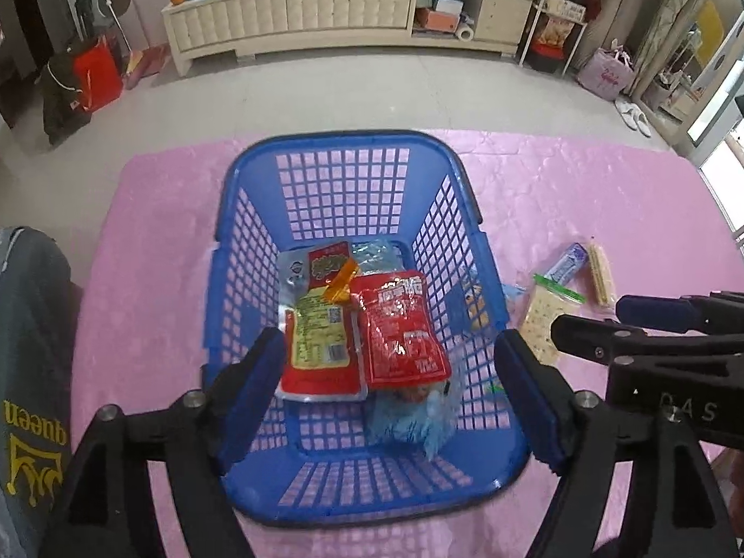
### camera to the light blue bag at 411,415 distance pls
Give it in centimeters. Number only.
21

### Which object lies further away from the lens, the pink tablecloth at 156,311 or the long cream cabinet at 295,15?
long cream cabinet

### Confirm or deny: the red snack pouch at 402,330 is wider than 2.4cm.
yes

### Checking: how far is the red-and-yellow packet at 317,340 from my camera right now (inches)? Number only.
11

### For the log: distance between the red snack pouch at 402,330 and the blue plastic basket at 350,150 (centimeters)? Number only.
14

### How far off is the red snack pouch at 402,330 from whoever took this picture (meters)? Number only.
0.22

